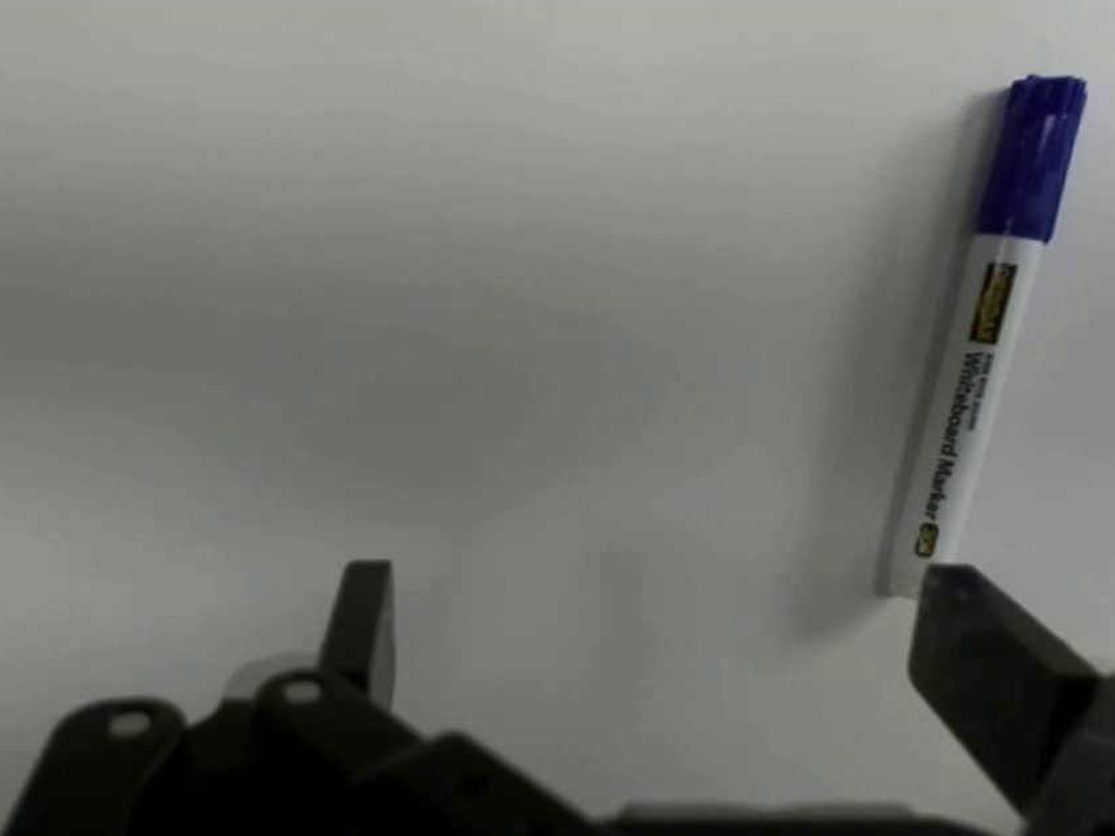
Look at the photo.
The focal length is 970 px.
Query: Tell me the actual length of the marker seen at (960, 397).
[A] 130 mm
[B] 218 mm
[C] 367 mm
[D] 617 mm
Result: A
Query: Find the depth of the marker seen at (960, 397).
[A] 361 mm
[B] 243 mm
Result: B
